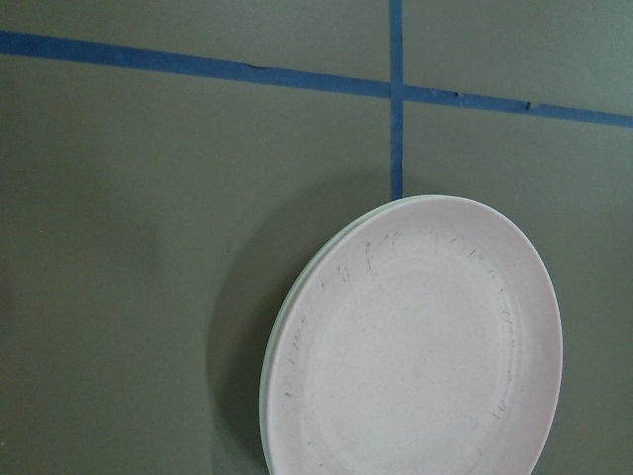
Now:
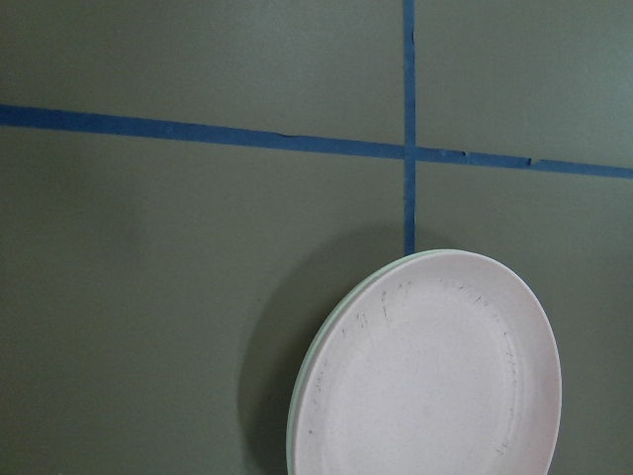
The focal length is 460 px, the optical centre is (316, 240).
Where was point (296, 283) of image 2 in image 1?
[270, 233]
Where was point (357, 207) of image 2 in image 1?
[338, 150]
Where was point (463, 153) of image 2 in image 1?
[455, 94]
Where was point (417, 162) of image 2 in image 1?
[405, 102]
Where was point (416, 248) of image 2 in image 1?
[404, 195]
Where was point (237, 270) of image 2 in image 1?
[203, 217]
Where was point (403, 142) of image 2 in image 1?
[388, 80]
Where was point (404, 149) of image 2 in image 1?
[390, 87]
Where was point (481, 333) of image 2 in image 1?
[475, 290]
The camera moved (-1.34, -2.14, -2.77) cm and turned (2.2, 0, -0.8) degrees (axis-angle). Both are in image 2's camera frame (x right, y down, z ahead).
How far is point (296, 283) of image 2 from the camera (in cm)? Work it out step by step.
In image 1: (270, 233)
Lens distortion: small
With the camera's turn undone = (270, 233) rotated by (-2.2, 0, 0.8) degrees = (270, 250)
Shift in y = 250 - 283 = -33 px
Pixels from centre = 250 - 240 = 10 px
Depth = (focal length * move down - pixels from centre * move ahead) / shift = (460 * (-2.14) - 10 * (-2.77)) / (-33) = (-984.4 - (-27.7)) / (-33) = -956.7 / (-33) = 29.0 cm
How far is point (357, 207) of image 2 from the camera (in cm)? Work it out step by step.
In image 1: (338, 150)
Lens distortion: small
With the camera's turn undone = (338, 150) rotated by (-2.2, 0, 0.8) degrees = (339, 169)
Shift in y = 169 - 207 = -38 px
Pixels from centre = 169 - 240 = -71 px
Depth = (focal length * move down - pixels from centre * move ahead) / shift = (460 * (-2.14) - (-71) * (-2.77)) / (-38) = (-984.4 - 196.67) / (-38) = -1181.07 / (-38) = 31.1 cm
